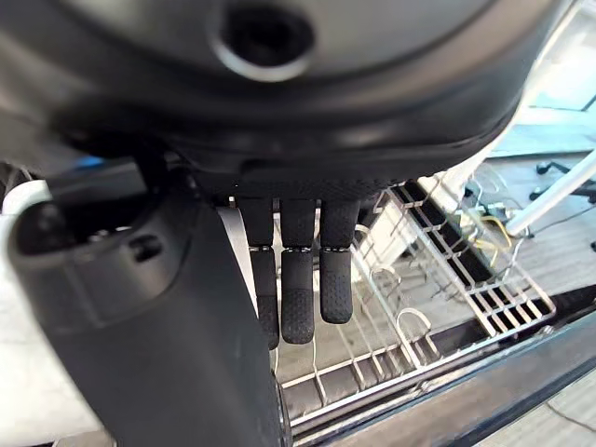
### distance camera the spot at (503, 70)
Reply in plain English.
Looking through the camera, the spot at (503, 70) is about 4.9 cm away.

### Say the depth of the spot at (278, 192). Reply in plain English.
The depth at the spot at (278, 192) is 8.6 cm.

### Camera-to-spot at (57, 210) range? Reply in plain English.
In this image, the depth of the spot at (57, 210) is roughly 4.9 cm.

